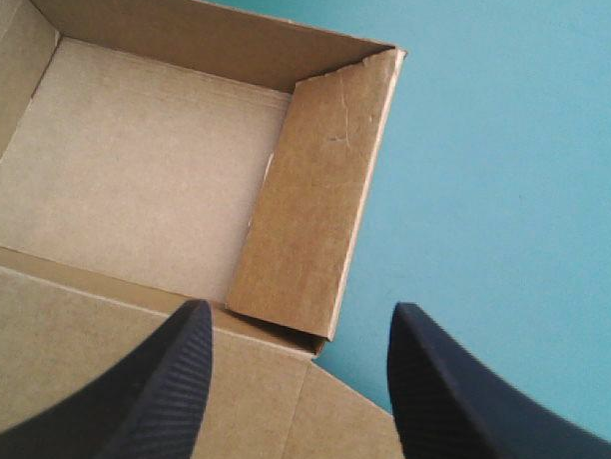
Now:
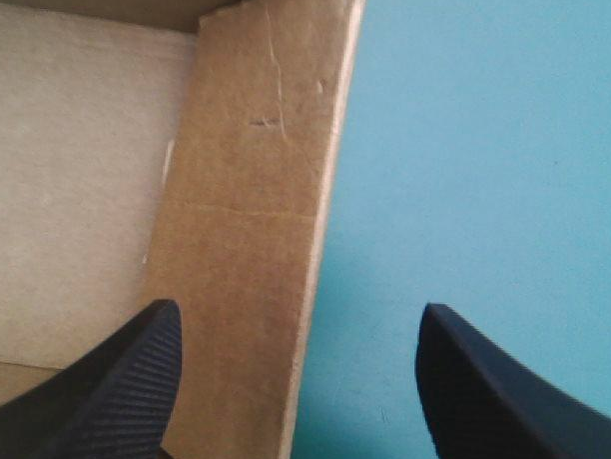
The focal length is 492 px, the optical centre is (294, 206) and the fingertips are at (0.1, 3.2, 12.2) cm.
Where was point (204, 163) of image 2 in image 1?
[294, 163]
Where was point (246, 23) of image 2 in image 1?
[327, 85]
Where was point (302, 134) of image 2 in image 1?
[359, 142]
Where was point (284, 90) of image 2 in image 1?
[349, 121]
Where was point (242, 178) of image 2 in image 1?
[320, 169]
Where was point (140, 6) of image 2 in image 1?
[259, 72]
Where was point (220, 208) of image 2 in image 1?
[304, 186]
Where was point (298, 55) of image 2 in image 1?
[358, 102]
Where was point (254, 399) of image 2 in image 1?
[322, 276]
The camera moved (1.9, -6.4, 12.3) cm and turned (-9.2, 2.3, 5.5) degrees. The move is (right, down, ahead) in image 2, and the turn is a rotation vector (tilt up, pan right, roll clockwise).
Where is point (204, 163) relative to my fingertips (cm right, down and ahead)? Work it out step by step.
Match in image 1: (294, 163)
Lens distortion: small
With the camera's turn undone = (294, 163) rotated by (9.2, -2.3, -5.5) degrees = (266, 83)
Parallax in y = 83 - 163 = -80 px
Pixels from centre = 83 - 206 = -123 px
Depth = (focal length * move down - pixels from centre * move ahead) / parallax = (492 * (-6.4) - (-123) * 12.3) / (-80) = (-3148.8 - (-1512.9)) / (-80) = -1635.9 / (-80) = 20.4 cm
Right of the camera = (x - centre x) * depth / focal length = (204 - 294) * 20.4 / 492 = -3.7 cm
Down from the camera = (y - centre y) * depth / focal length = (163 - 206) * 20.4 / 492 = -1.8 cm
Offset = (right, down, depth) - fingertips = (-3.7, -1.8, 20.4) - (0.1, 3.2, 12.2) = (-3.8, -5.0, 8.2) cm
Between the fingers? no
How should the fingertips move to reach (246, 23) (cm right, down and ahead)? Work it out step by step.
Match in image 1: (327, 85)
Lens distortion: small
With the camera's turn undone = (327, 85) rotated by (9.2, -2.3, -5.5) degrees = (292, -4)
Parallax in x = 292 - 246 = 46 px
Pixels from centre = 292 - 294 = -2 px
Depth = (focal length * move right - pixels from centre * move ahead) / parallax = (492 * 1.9 - (-2) * 12.3) / 46 = (934.8 - (-24.6)) / 46 = 959.4 / 46 = 20.9 cm
Right of the camera = (x - centre x) * depth / focal length = (246 - 294) * 20.9 / 492 = -2.0 cm
Down from the camera = (y - centre y) * depth / focal length = (23 - 206) * 20.9 / 492 = -7.8 cm
Offset = (right, down, depth) - fingertips = (-2.0, -7.8, 20.9) - (0.1, 3.2, 12.2) = (-2.1, -11.0, 8.7) cm
Between the fingers? no
